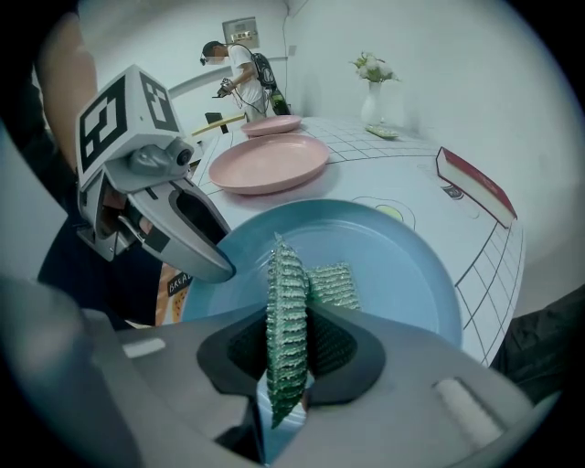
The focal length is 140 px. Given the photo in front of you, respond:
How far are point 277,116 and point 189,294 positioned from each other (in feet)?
2.39

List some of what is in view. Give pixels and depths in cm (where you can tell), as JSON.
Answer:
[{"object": "blue plate", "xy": [392, 266], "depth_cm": 12.5}, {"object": "person", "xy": [240, 69]}]

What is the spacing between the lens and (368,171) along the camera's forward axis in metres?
0.25

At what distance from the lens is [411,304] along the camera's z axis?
0.331 ft

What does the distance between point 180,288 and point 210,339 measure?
0.14 metres

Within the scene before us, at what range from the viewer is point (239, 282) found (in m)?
0.13

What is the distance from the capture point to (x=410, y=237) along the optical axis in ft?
0.40

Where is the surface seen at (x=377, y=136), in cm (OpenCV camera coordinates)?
(30.3, -34.9, 38.4)

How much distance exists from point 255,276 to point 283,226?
6.3cm

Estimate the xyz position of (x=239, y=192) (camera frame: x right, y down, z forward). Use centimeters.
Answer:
(-8.1, -6.6, 20.1)

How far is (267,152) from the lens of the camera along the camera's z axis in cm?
31.4

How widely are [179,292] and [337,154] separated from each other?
39.3cm

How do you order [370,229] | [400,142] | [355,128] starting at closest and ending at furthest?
[370,229] → [400,142] → [355,128]

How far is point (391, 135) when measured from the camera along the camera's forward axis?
0.36 metres

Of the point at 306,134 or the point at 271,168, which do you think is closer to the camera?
the point at 271,168

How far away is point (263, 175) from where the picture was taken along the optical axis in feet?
0.83

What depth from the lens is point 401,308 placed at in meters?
0.10

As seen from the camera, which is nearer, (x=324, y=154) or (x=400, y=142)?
(x=324, y=154)
